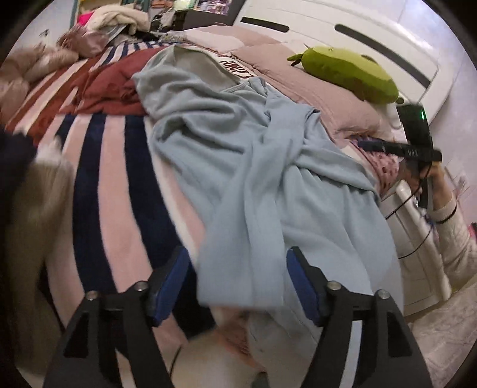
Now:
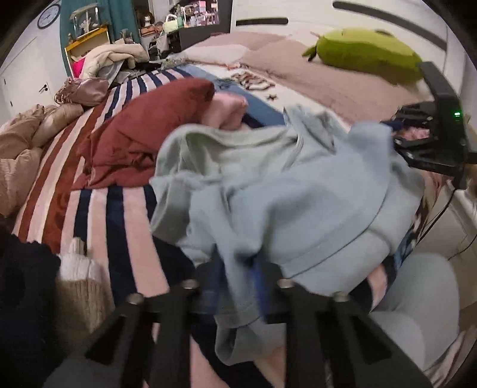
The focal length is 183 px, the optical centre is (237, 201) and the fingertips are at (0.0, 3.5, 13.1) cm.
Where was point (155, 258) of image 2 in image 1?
[123, 164]
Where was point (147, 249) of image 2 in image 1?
[117, 159]
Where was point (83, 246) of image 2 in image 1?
[59, 150]
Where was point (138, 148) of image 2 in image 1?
[132, 85]
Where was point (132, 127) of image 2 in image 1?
[131, 69]
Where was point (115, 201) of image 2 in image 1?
[97, 123]
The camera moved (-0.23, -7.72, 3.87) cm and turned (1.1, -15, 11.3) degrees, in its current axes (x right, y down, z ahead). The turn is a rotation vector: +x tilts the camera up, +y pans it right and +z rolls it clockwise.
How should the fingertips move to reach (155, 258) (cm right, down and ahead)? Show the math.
Match in image 1: (123, 164)
Lens distortion: too large to triangulate
Estimated depth ≈ 17.1 cm
Right of the camera ≈ -8.5 cm
Down from the camera ≈ 5.9 cm
From the fingertips = (right, down, depth) - fingertips = (-8.5, 5.9, 17.1) - (0.0, 3.5, 13.1) = (-8.5, 2.4, 4.0) cm
Between the fingers? no
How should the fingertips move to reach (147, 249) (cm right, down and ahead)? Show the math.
Match in image 1: (117, 159)
Lens distortion: too large to triangulate
Estimated depth ≈ 17.8 cm
Right of the camera ≈ -9.8 cm
Down from the camera ≈ 5.3 cm
From the fingertips = (right, down, depth) - fingertips = (-9.8, 5.3, 17.8) - (0.0, 3.5, 13.1) = (-9.8, 1.8, 4.7) cm
Between the fingers? no
